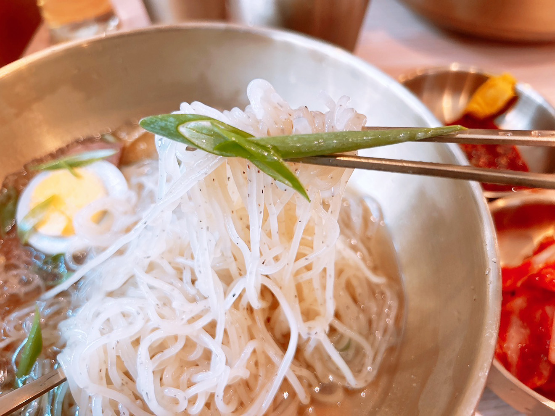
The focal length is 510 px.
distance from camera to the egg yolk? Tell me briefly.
Looks like 22cm.
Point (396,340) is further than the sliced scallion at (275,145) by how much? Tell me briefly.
Point (396,340) is 4cm farther back.
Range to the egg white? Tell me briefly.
It's roughly 21cm from the lens.
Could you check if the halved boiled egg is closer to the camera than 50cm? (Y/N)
Y
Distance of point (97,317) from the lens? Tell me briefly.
The depth is 18cm.
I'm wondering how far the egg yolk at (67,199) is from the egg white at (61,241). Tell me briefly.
Just about 2cm.
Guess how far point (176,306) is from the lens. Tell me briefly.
Approximately 18cm.
